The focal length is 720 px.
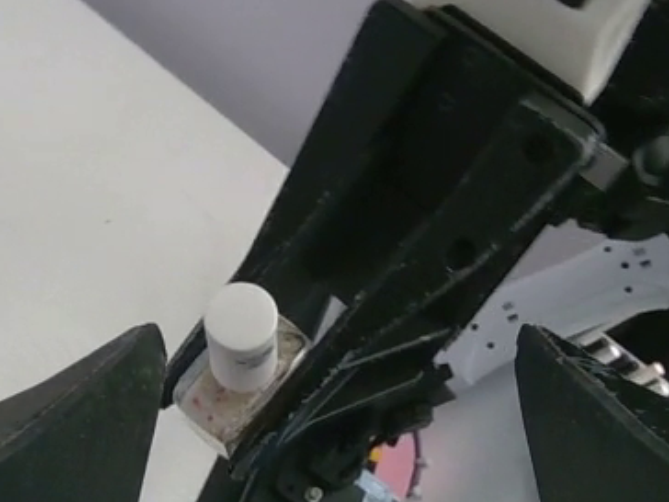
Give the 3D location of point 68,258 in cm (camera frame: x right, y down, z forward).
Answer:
(-21.4, 0.6, 58.4)

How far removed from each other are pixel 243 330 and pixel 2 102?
1.841 ft

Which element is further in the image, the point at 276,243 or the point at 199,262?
the point at 199,262

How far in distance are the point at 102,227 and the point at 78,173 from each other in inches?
2.20

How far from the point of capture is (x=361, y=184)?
0.205 meters

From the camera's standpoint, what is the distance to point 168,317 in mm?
611

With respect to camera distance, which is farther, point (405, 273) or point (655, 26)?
point (655, 26)

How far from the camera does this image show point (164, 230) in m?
0.659

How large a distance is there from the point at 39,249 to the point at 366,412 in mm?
292

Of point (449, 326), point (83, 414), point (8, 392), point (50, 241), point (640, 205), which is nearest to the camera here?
point (83, 414)

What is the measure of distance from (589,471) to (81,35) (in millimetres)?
730

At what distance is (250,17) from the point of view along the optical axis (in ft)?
2.539

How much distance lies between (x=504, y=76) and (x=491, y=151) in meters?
0.023

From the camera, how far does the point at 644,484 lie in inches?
3.30

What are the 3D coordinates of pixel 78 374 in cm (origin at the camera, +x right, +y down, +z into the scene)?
(-4.1, 2.0, 11.6)

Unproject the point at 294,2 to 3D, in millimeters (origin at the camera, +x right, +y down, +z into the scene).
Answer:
(-41, -258, 751)

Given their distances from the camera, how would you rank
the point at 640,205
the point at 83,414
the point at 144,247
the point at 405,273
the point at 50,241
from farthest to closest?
1. the point at 144,247
2. the point at 50,241
3. the point at 640,205
4. the point at 405,273
5. the point at 83,414

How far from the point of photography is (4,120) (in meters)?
0.617

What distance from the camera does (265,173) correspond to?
78.5cm

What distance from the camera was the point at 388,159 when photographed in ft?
0.691

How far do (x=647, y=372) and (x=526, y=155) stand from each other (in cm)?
82.1

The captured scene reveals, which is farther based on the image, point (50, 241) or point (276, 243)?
point (50, 241)

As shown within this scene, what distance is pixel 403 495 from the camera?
0.659 m
